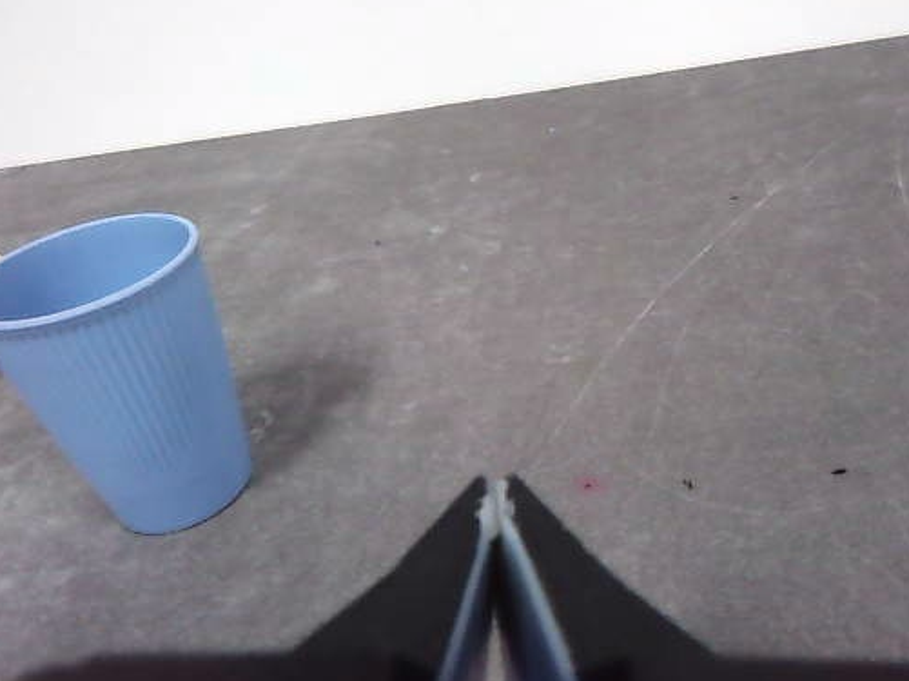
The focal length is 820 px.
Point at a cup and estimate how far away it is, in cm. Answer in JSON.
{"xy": [93, 315], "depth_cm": 25.2}
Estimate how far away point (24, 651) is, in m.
0.284
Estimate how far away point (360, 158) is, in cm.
66.1
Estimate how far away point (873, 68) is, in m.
0.630
